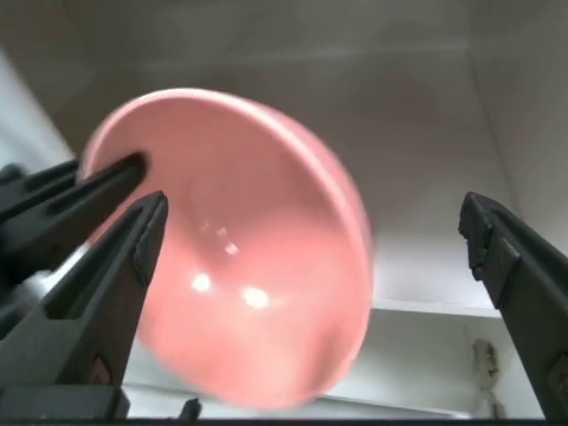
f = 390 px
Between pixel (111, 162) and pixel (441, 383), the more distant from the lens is pixel (441, 383).
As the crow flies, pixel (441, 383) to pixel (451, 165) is three hundred thirty millimetres.
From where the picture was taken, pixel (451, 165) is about four hundred sixty-nine millimetres away.
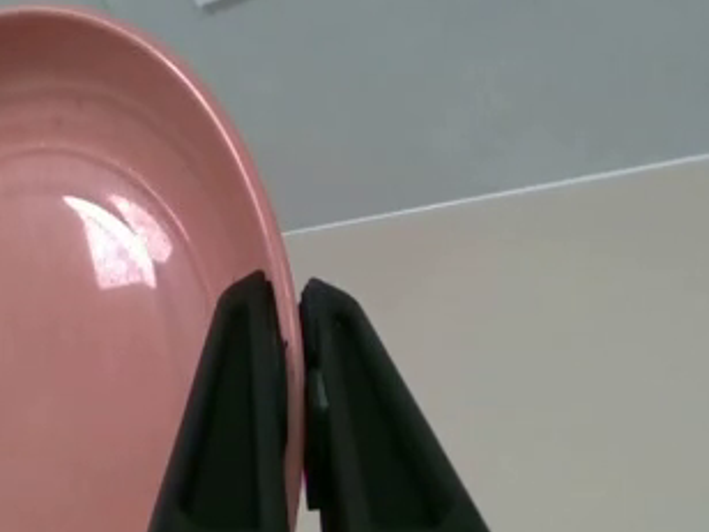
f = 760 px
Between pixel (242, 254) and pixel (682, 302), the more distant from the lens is pixel (682, 302).
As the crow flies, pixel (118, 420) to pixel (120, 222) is forty millimetres.
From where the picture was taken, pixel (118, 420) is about one hundred forty-one millimetres away.
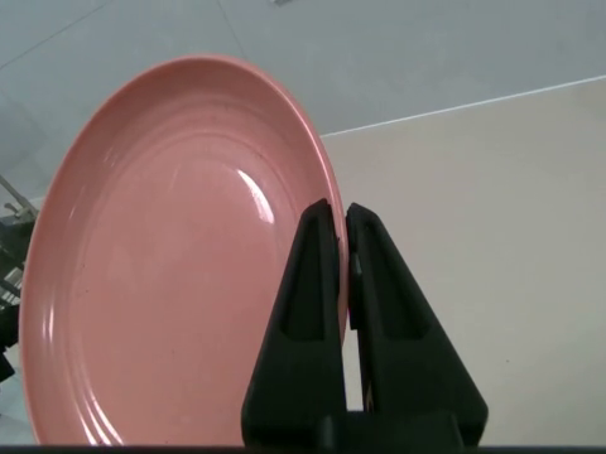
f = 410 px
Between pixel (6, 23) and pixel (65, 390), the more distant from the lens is pixel (6, 23).
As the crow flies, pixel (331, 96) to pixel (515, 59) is three hundred twenty-two millimetres.
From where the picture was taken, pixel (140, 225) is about one hundred seventy-six millimetres away.
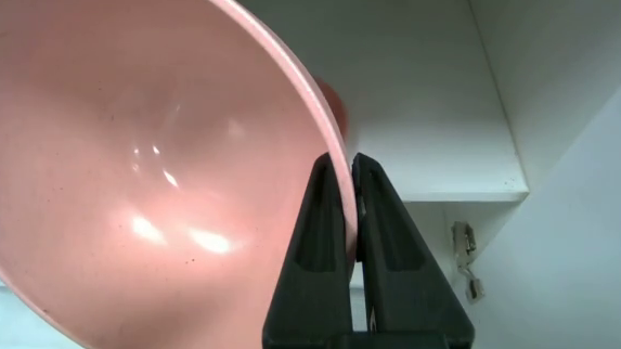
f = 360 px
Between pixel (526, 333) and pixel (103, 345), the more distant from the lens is pixel (526, 333).
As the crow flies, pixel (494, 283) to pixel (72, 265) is four hundred three millimetres.
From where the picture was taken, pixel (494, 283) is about three hundred ninety-four millimetres away.
